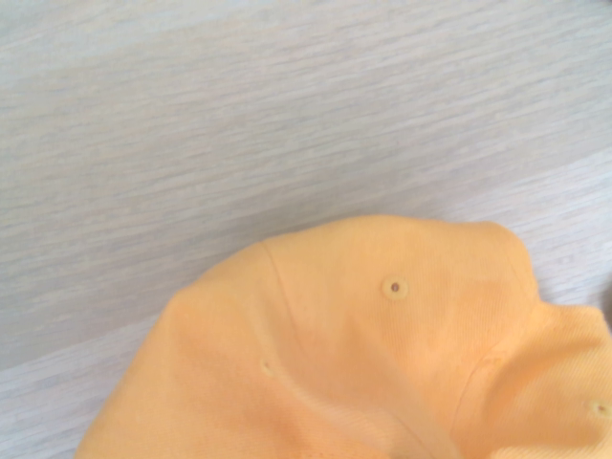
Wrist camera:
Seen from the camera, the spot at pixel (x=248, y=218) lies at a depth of 9 in.
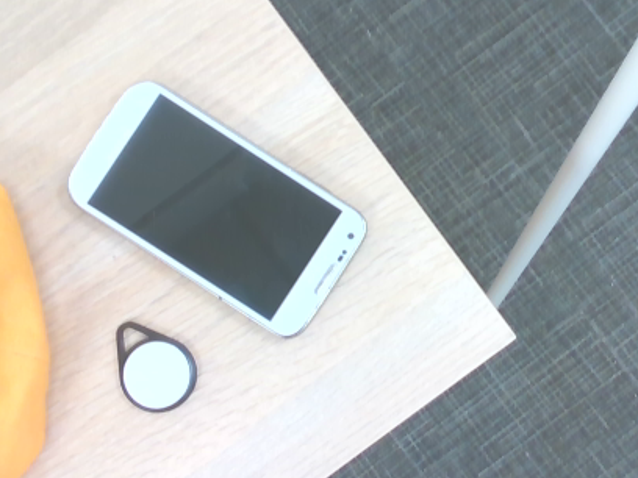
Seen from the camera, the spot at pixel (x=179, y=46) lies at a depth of 18 in.
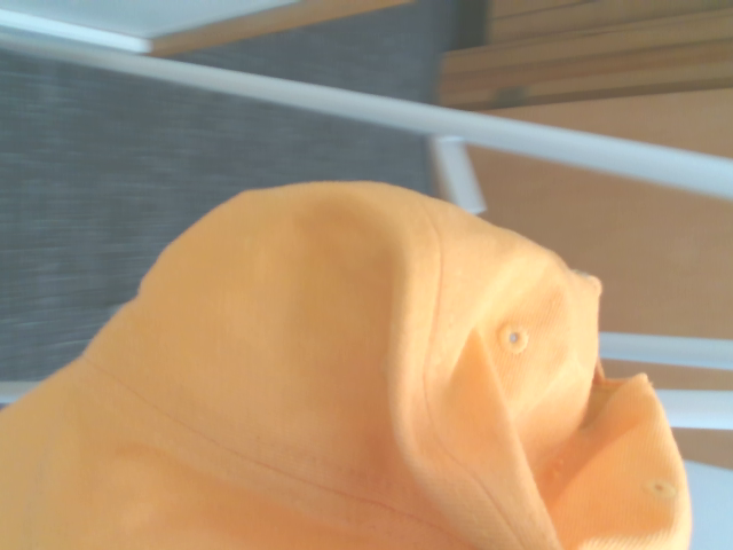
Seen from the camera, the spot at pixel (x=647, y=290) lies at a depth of 69 in.
